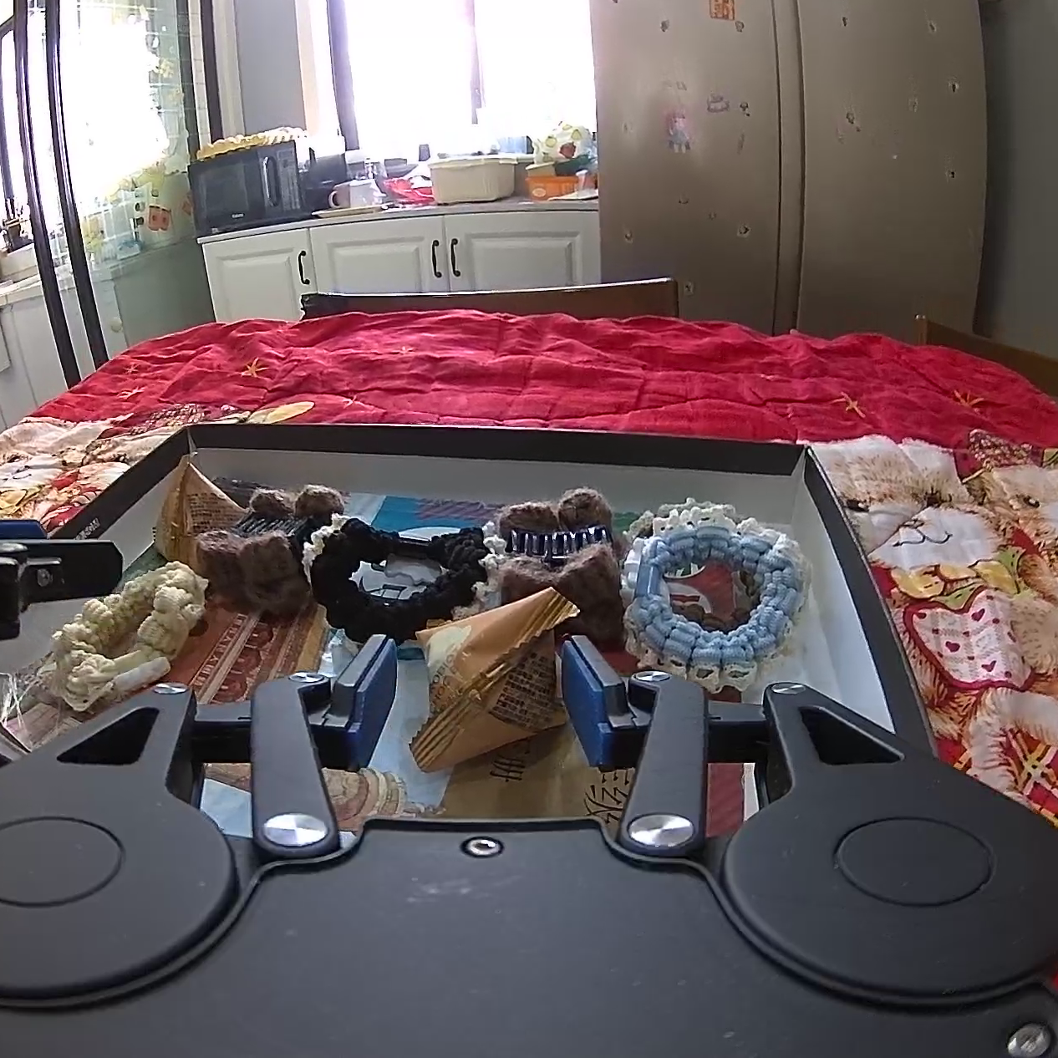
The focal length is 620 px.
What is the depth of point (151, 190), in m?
1.772
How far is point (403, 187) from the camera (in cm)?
180.4
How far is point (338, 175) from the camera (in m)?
1.884
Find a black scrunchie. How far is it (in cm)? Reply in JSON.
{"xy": [352, 611], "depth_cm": 20.7}
